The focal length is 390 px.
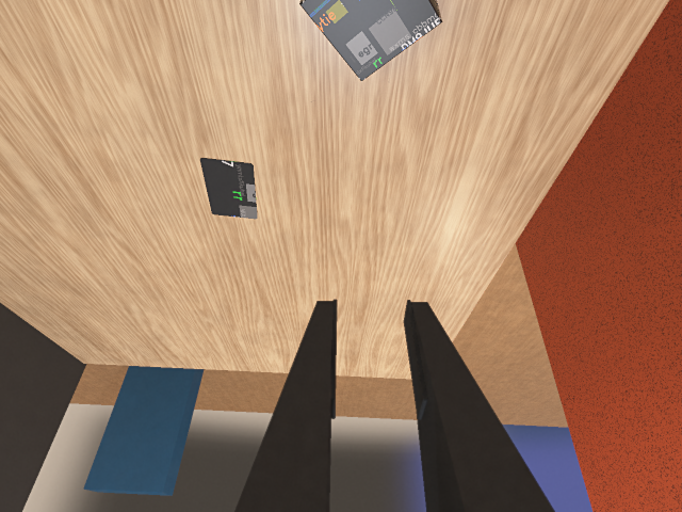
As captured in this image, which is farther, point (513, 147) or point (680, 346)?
point (680, 346)

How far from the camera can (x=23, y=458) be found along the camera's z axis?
738 mm

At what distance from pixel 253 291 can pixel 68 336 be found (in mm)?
453

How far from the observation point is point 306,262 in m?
0.539

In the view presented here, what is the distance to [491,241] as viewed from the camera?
0.486m

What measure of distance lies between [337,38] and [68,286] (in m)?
0.592

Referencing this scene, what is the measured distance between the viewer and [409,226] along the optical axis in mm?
469

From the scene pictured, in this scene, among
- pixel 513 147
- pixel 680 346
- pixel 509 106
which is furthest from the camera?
pixel 680 346

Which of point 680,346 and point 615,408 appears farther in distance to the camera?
point 615,408

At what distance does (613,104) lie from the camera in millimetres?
765

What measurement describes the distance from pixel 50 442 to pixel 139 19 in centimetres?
88.5

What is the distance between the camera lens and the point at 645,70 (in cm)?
68.7

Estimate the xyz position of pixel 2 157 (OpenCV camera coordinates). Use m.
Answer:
(-0.353, -0.103, 0.405)

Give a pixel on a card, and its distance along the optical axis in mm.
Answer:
(230, 188), 428 mm

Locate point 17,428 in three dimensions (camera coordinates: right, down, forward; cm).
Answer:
(-59.8, 31.8, 71.9)

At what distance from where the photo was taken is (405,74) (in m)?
0.317

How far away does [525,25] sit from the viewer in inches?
11.18

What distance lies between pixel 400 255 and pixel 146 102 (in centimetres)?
33.3
